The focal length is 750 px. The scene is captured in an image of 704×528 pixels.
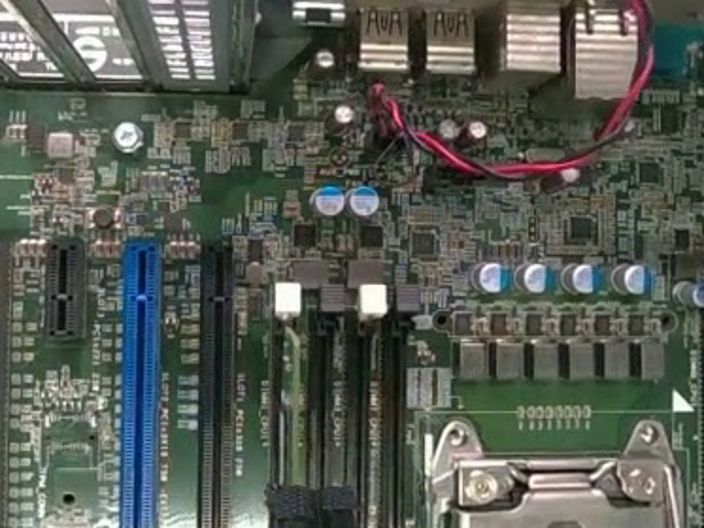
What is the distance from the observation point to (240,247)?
206 millimetres

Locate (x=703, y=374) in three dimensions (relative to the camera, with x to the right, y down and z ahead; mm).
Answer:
(101, 32, 227)

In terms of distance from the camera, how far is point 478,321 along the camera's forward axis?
216 millimetres

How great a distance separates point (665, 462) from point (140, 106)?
17.9cm

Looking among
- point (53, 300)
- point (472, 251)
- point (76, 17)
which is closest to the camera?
point (76, 17)

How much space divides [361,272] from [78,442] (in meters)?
0.091

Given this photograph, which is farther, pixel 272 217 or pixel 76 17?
pixel 272 217

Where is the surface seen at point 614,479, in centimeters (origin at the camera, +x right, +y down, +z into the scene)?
(7.3, 6.1, 22.0)

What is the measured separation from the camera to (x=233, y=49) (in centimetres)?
16.9

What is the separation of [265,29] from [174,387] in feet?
0.332

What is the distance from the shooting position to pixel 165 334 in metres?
0.202

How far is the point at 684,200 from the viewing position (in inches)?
8.96

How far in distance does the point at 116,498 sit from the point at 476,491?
99mm

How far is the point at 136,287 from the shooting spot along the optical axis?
195mm

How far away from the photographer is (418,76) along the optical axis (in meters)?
0.207

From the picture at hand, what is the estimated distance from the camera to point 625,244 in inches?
8.82

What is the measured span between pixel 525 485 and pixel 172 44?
15.0 centimetres

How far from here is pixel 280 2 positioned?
187 mm

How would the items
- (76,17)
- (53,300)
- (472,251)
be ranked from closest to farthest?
(76,17), (53,300), (472,251)

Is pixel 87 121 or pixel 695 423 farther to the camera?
pixel 695 423

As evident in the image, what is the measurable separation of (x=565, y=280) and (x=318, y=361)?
0.243 ft

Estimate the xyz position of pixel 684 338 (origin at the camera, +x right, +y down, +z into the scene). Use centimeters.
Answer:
(9.6, 2.1, 22.7)

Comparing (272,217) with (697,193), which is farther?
(697,193)
